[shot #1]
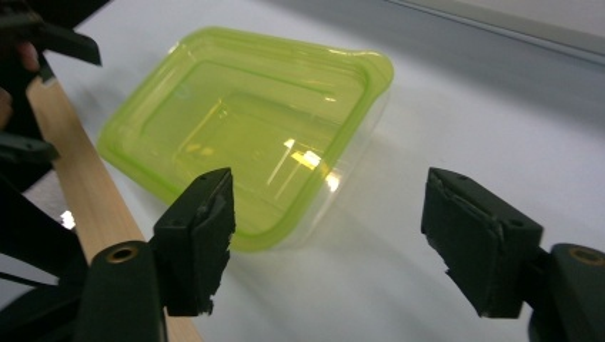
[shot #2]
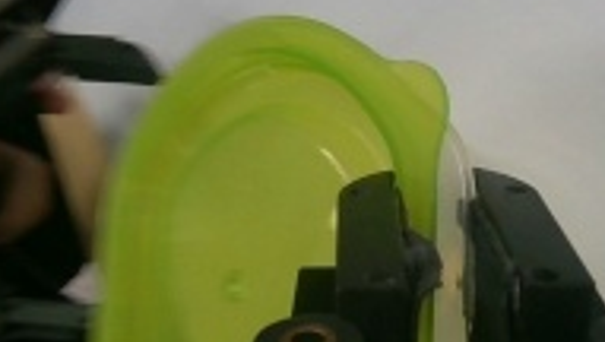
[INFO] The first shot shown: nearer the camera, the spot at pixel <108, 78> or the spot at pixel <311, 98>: the spot at pixel <311, 98>
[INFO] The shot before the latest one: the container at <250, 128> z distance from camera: 224mm
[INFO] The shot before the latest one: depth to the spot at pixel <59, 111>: 353mm
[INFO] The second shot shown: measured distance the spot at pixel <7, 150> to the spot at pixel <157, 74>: 78mm
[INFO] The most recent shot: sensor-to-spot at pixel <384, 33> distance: 233mm
